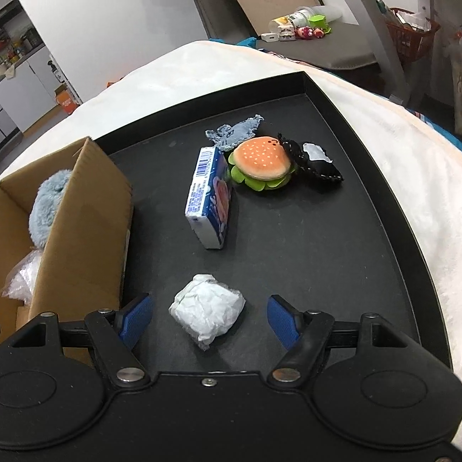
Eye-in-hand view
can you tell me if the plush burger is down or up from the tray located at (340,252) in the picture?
up
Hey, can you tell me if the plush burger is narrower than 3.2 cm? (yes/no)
No.
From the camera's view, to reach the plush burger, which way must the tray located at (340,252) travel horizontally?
left
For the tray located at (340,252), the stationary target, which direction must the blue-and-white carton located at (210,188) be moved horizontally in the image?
right
